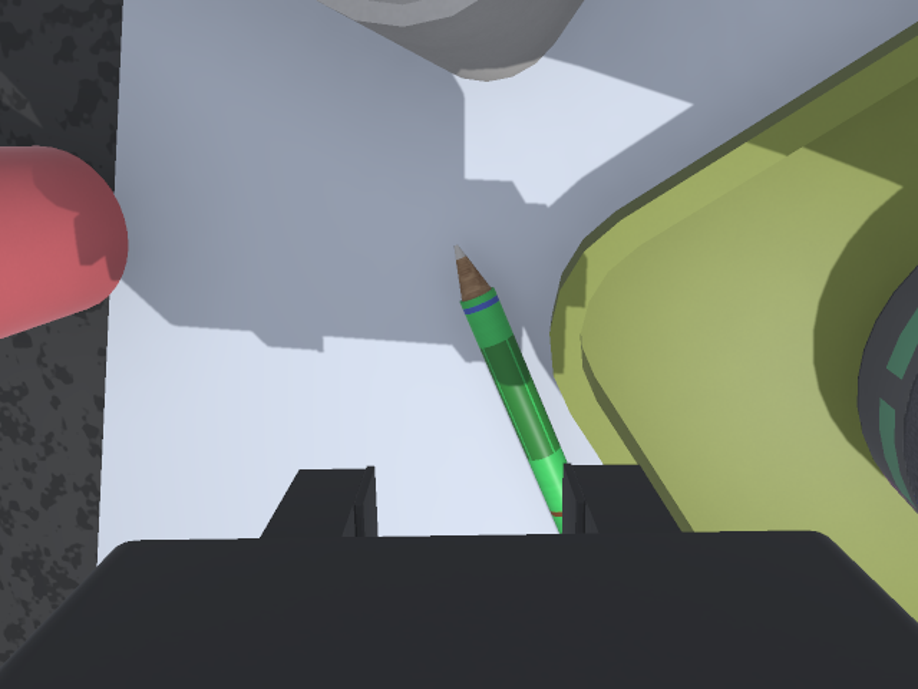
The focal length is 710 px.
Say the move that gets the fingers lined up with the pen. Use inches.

Right by 0.5 inches; up by 0.4 inches.

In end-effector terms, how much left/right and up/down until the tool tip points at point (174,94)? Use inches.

Left by 3.1 inches; up by 3.3 inches.

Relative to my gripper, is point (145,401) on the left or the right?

Left.

